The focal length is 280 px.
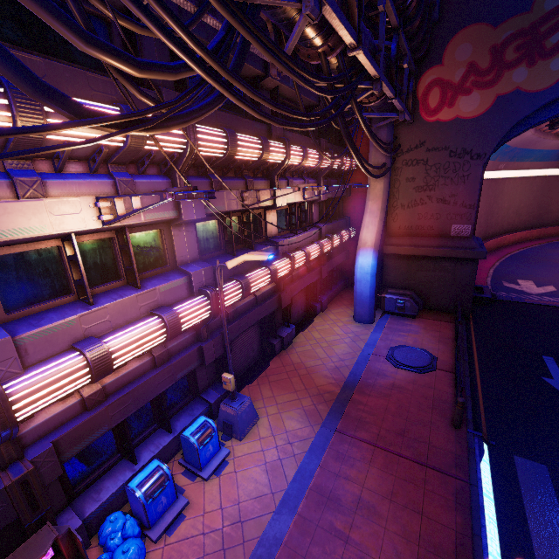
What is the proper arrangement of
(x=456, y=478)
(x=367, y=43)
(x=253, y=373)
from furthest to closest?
(x=253, y=373)
(x=367, y=43)
(x=456, y=478)

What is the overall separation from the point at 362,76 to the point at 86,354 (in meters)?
10.2

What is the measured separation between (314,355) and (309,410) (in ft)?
11.5

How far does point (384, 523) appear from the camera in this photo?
6590 mm

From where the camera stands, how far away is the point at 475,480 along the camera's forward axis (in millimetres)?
7414

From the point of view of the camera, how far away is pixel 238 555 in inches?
243

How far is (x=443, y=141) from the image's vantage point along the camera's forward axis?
1506cm

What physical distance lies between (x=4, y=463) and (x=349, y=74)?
12527 mm

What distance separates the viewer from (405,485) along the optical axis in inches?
291

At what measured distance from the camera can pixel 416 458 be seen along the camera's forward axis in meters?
8.09

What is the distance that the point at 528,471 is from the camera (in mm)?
7770

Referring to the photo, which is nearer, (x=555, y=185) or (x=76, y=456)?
(x=76, y=456)

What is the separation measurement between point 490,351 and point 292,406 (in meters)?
10.0

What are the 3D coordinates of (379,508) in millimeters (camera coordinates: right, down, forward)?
(2468, 5659, 6898)

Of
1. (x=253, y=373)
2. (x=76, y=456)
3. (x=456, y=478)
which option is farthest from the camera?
(x=253, y=373)

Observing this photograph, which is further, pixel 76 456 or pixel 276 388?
pixel 276 388

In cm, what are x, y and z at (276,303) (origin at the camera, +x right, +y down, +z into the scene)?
(-14, 112, 1298)

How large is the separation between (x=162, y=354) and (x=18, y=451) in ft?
11.0

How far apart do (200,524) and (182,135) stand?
31.3 ft

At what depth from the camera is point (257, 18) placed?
4.89 m

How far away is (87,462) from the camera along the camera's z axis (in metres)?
7.07

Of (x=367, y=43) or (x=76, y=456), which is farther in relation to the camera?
(x=367, y=43)

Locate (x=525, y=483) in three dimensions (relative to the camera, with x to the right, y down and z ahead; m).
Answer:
(6.57, 5.45, 7.46)
